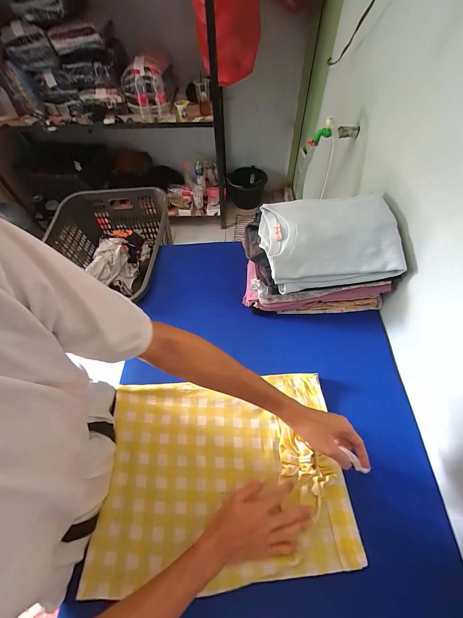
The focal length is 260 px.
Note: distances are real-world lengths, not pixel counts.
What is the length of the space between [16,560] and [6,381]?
164 millimetres

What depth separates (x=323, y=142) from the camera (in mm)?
848

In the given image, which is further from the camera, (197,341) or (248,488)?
(248,488)

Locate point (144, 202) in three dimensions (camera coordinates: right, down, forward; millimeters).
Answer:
(-358, -435, 1055)

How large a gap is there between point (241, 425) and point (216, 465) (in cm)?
8.9

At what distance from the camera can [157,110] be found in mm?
1445

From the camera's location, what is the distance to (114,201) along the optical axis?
104.8 centimetres

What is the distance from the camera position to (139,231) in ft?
3.728

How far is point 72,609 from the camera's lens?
0.398 metres

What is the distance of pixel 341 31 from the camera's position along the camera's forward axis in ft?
3.363

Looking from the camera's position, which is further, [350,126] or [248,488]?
[350,126]

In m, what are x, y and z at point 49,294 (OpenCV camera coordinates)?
(-0.166, -0.014, 0.236)

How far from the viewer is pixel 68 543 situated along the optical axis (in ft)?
1.227

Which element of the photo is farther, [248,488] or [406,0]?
[406,0]

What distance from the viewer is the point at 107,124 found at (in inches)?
58.64

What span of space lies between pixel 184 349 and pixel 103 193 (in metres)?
0.948

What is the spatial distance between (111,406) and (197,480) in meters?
0.247

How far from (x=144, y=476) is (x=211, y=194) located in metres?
1.916

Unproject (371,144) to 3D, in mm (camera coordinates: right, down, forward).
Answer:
(445, -523, 820)

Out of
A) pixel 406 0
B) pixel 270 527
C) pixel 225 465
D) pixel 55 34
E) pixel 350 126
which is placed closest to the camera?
pixel 270 527

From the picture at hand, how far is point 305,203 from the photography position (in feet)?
2.154

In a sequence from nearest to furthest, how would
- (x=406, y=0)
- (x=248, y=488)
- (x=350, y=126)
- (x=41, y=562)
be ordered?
(x=41, y=562) → (x=248, y=488) → (x=406, y=0) → (x=350, y=126)

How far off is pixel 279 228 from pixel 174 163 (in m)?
1.744
